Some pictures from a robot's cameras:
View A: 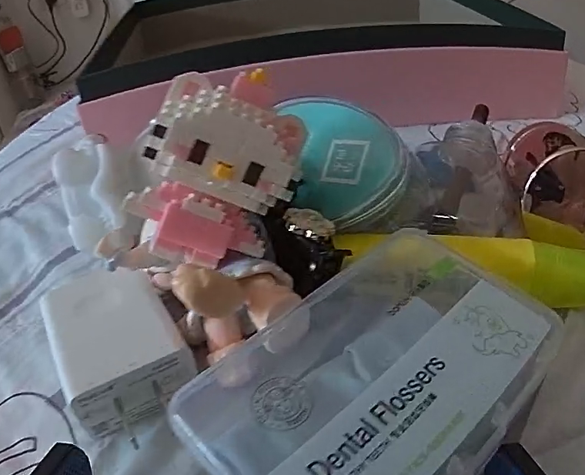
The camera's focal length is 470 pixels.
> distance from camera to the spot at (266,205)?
Around 13.6 cm.
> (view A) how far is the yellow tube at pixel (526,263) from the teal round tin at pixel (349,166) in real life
Around 6.5 cm.
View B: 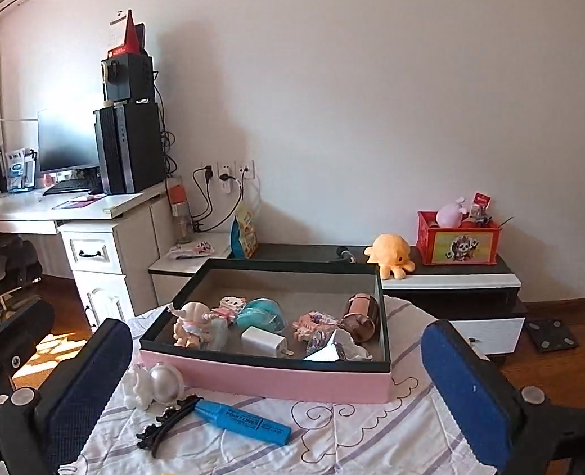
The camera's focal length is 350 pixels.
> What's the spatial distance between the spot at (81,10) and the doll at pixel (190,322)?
Around 198.1 cm.
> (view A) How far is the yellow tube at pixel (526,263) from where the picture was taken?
Around 13.8 cm.
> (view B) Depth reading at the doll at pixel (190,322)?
Around 38.9 cm.
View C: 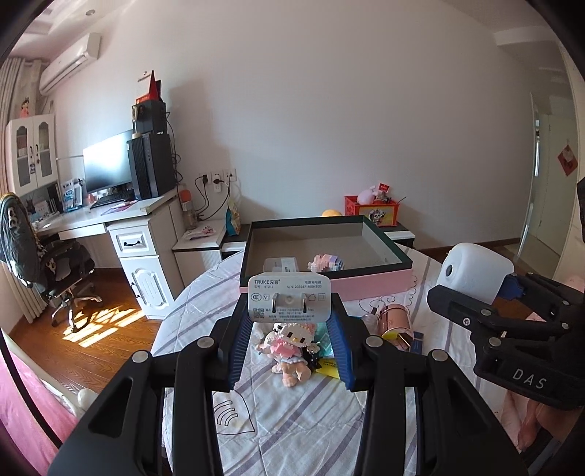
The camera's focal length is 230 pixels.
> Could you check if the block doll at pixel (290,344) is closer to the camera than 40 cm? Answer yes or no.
Yes.
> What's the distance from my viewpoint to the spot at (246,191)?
Around 147.1 cm.
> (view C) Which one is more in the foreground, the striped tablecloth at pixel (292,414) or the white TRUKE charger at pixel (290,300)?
The white TRUKE charger.
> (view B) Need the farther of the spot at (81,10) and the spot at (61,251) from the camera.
The spot at (61,251).
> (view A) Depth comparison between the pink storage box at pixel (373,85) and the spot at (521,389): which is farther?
The pink storage box at pixel (373,85).
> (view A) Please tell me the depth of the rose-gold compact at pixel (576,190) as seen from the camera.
Around 14.8 cm.
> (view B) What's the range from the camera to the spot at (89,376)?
Around 7.7 cm.
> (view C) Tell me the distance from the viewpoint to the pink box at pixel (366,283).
Around 33.5 cm.
